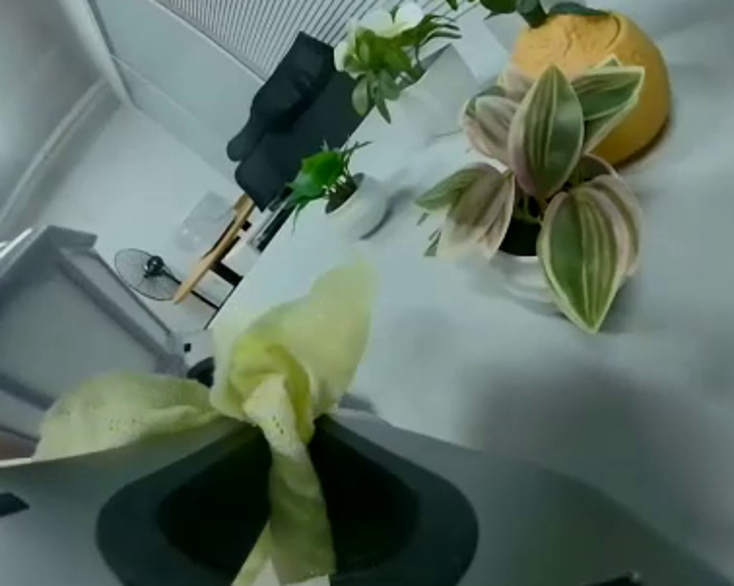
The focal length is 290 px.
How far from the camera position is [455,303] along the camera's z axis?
0.17 meters

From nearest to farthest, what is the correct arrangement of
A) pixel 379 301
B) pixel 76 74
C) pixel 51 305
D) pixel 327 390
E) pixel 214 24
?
pixel 51 305
pixel 327 390
pixel 379 301
pixel 214 24
pixel 76 74

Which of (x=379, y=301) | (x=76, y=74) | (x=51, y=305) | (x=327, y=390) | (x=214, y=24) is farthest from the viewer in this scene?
(x=76, y=74)

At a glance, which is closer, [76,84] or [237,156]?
[237,156]

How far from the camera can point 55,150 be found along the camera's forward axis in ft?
5.86

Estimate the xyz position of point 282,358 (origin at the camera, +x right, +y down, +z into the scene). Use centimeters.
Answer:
(-2.8, 2.2, 9.5)

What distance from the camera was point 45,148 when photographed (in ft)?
5.39

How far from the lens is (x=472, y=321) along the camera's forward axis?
0.508 feet

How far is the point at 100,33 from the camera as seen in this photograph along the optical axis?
3.393 feet

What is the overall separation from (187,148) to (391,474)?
376.1 cm

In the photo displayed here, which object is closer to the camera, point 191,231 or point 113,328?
point 113,328

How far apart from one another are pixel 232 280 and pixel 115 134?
266.8 cm

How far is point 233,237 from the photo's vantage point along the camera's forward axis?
4.827ft

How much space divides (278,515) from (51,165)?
411.9 cm

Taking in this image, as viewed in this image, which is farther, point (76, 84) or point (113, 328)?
point (76, 84)

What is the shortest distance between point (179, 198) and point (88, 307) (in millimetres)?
3601

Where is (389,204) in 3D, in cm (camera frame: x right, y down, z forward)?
(2.5, -8.9, 29.5)

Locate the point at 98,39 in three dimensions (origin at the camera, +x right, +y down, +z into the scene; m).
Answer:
(-1.884, -1.923, 1.111)

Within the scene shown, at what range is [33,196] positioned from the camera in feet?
6.20

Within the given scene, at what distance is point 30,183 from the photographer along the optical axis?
166.8cm

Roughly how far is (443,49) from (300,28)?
845mm

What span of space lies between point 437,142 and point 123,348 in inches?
12.84

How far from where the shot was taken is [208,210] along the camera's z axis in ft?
5.02
